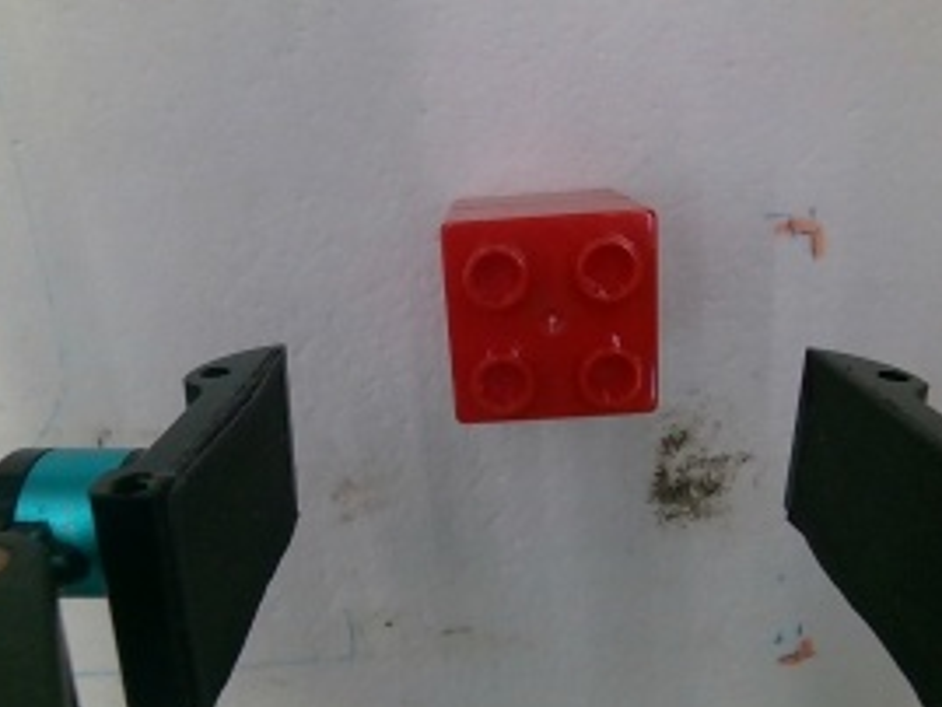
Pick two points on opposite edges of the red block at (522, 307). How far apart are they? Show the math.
Real span ≈ 3.0 cm
Edges: (446, 307), (656, 307)
Apparent span = 656 - 446 = 210 px
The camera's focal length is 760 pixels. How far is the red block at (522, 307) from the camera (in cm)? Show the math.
Depth = focal length * real span / apparent span = 760 * 3.0 / 210 = 10.9 cm
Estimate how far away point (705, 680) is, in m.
0.17
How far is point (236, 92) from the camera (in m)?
0.14
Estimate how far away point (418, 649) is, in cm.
17.4
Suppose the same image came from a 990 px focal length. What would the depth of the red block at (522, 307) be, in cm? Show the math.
Depth = focal length * real span / apparent span = 990 * 3.0 / 210 = 14.1 cm
